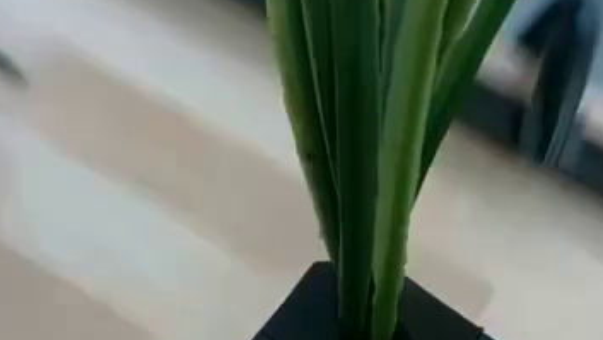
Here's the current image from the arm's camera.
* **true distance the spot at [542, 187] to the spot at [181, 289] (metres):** 0.163
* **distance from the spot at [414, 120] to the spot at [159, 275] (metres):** 0.176
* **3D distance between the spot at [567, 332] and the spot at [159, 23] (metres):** 0.226
